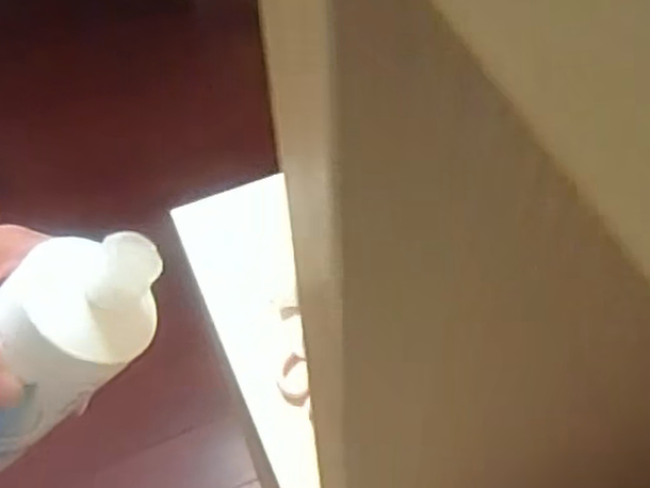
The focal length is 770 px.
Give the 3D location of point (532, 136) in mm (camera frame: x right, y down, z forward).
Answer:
(96, -49, 349)

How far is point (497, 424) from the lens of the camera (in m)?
0.437

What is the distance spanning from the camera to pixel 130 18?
1833mm

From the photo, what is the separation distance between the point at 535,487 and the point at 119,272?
263 millimetres

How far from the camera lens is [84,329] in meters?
0.334

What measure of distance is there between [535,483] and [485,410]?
51 millimetres

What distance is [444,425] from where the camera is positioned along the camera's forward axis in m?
0.441

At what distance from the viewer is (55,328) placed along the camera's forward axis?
0.329 meters

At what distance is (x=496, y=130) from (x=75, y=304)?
19.9cm

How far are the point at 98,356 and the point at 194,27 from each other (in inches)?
63.55

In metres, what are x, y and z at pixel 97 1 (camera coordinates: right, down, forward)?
(-0.521, -0.560, 1.831)

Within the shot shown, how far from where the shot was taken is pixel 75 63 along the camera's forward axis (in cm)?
187.3

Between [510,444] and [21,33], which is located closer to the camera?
[510,444]

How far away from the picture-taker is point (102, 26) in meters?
1.848

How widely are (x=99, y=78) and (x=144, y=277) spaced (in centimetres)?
166.5

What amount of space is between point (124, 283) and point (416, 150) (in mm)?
148

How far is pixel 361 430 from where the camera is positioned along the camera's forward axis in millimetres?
449

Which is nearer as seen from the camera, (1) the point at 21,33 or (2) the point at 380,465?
(2) the point at 380,465

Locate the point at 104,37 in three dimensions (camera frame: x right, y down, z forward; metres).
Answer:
(-0.510, -0.483, 1.854)

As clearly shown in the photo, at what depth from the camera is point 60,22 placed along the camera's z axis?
184.2cm
